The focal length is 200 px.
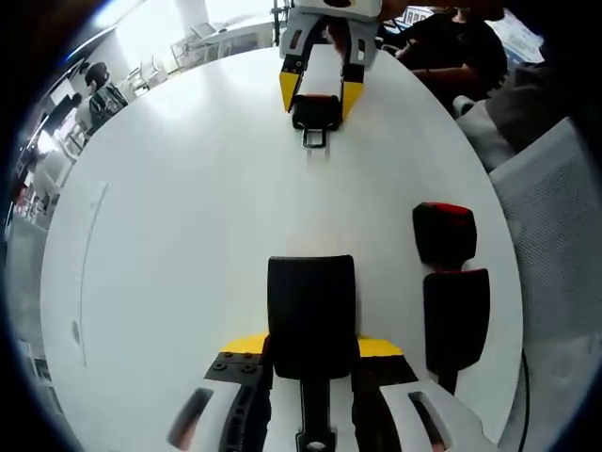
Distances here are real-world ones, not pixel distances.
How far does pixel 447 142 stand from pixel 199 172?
0.288 meters

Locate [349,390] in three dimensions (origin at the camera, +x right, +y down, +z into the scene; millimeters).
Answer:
(28, 107, 110)

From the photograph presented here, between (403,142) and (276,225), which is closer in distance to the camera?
(276,225)

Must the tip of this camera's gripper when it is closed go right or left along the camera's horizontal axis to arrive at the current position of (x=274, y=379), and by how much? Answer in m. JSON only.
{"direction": "left", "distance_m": 0.029}

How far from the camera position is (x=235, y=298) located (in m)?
0.133

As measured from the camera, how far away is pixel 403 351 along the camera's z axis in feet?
0.386

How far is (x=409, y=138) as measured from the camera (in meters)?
0.182

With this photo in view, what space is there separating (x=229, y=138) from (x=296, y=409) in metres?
0.257

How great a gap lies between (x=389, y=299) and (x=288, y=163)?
141 millimetres

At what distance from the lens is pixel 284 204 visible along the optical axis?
15.6 cm

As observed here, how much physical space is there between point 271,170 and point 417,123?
7.47 inches

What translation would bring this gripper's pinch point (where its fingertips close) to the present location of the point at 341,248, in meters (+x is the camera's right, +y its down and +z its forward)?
(0.020, -0.052, 0.028)

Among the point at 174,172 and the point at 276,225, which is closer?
the point at 276,225

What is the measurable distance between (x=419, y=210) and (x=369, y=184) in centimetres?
4.9

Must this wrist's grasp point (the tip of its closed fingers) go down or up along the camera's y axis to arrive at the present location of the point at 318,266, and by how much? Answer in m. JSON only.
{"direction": "up", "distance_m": 0.044}

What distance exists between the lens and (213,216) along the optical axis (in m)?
0.154

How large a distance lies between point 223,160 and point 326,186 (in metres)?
0.107

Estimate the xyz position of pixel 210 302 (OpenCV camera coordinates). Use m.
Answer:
(-0.075, 0.048, 0.132)

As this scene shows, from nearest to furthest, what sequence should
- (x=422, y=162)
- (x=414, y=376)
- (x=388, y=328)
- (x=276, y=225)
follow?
(x=414, y=376) < (x=388, y=328) < (x=276, y=225) < (x=422, y=162)

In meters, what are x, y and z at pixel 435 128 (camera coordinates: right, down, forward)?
(0.163, -0.144, 0.192)

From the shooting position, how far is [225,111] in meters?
0.205

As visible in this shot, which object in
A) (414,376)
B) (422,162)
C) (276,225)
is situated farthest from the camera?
(422,162)

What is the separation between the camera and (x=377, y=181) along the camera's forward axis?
16.3cm

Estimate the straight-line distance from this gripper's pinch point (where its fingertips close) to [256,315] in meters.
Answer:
0.043

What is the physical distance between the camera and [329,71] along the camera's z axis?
239 millimetres

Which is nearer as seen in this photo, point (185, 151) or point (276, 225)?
point (276, 225)

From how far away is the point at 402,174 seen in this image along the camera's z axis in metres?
0.165
